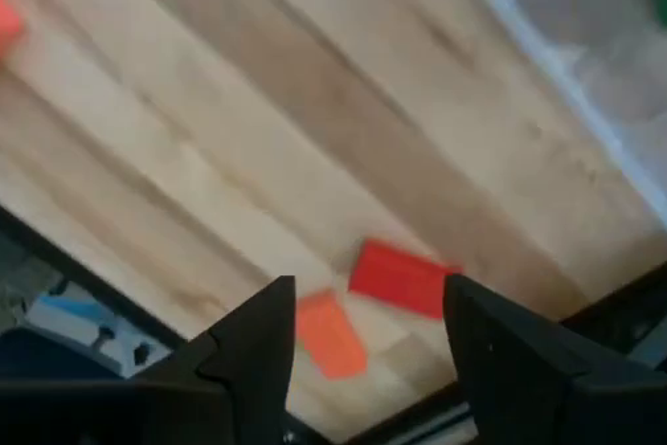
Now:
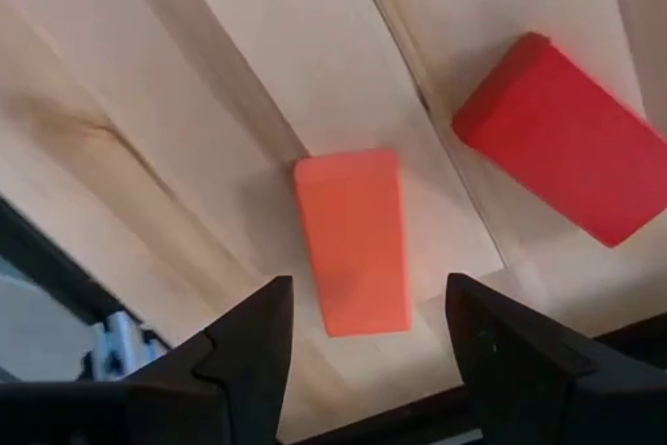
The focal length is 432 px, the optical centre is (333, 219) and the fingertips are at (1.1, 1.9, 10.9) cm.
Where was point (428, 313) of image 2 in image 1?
[380, 359]
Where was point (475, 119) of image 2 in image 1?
[357, 278]
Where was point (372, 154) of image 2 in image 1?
[322, 294]
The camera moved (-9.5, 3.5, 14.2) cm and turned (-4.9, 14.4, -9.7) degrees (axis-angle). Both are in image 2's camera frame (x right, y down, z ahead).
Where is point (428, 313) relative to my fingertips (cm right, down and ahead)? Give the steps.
Match in image 1: (380, 359)
Lens distortion: small
Without the rotation = (380, 359) rotated by (4.9, -14.4, 9.7) degrees = (250, 317)
Parallax in x = 250 - 428 = -178 px
Pixels from centre = 250 - 333 = -83 px
Depth = (focal length · move right - pixels from centre · move ahead) / parallax = (432 · (-9.5) - (-83) · 14.2) / (-178) = (-4104 - (-1178.6)) / (-178) = -2925.4 / (-178) = 16.4 cm
Right of the camera = (x - centre x) · depth / focal length = (428 - 333) · 16.4 / 432 = 3.6 cm
Down from the camera = (y - centre y) · depth / focal length = (313 - 219) · 16.4 / 432 = 3.6 cm
From the fingertips = (right, down, depth) - fingertips = (3.6, 3.6, 16.4) - (1.1, 1.9, 10.9) = (2.5, 1.7, 5.5) cm
Between the fingers? no
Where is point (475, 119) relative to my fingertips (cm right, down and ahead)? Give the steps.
Match in image 1: (357, 278)
Lens distortion: small
Without the rotation = (357, 278) rotated by (4.9, -14.4, 9.7) degrees = (241, 235)
Parallax in x = 241 - 475 = -234 px
Pixels from centre = 241 - 333 = -92 px
Depth = (focal length · move right - pixels from centre · move ahead) / parallax = (432 · (-9.5) - (-92) · 14.2) / (-234) = (-4104 - (-1306.4)) / (-234) = -2797.6 / (-234) = 12.0 cm
Right of the camera = (x - centre x) · depth / focal length = (475 - 333) · 12.0 / 432 = 3.9 cm
Down from the camera = (y - centre y) · depth / focal length = (119 - 219) · 12.0 / 432 = -2.8 cm
From the fingertips = (right, down, depth) - fingertips = (3.9, -2.8, 12.0) - (1.1, 1.9, 10.9) = (2.8, -4.7, 1.1) cm
Between the fingers? no
